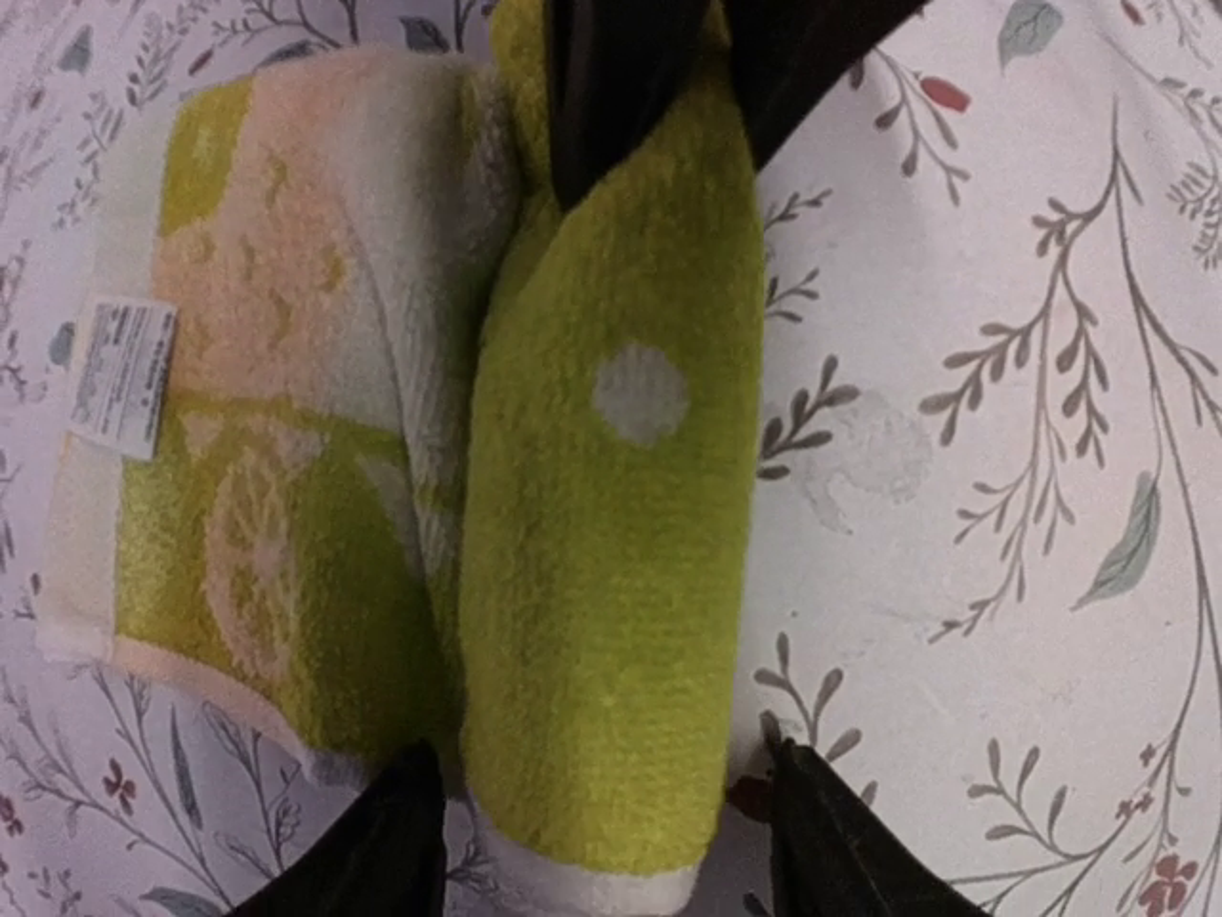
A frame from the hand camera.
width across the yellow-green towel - 31 mm
